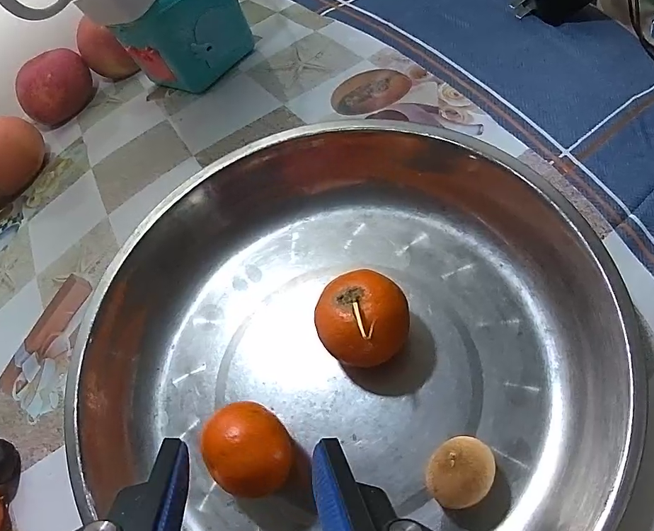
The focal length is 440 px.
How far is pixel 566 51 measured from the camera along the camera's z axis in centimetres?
25.0

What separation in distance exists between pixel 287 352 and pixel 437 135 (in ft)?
0.384

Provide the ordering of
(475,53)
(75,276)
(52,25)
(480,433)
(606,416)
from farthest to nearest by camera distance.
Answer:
(52,25) > (475,53) > (75,276) > (480,433) > (606,416)

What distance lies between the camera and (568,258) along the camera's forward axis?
156mm

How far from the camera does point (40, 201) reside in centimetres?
28.2

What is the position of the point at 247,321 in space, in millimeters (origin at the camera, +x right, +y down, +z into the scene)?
(-37, 26, 196)

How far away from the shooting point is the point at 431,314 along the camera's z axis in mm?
180

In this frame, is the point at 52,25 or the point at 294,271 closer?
the point at 294,271

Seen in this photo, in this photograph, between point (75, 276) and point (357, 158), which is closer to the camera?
point (357, 158)

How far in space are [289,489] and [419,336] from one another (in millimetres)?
82

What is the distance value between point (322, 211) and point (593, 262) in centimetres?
12.6

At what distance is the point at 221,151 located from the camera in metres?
0.253

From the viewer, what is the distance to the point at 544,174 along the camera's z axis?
200mm

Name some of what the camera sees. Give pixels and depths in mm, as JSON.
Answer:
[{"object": "teal box", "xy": [192, 30], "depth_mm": 254}, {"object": "steel bowl", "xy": [565, 348], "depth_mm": 155}, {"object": "brown fruit", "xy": [460, 471], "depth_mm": 130}, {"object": "orange", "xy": [245, 450], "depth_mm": 136}]

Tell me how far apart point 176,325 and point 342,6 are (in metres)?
0.291

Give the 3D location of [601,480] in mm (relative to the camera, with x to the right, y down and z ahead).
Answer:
(98, 66, 114)

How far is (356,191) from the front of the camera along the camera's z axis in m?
0.208

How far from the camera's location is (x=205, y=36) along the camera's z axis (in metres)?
0.266
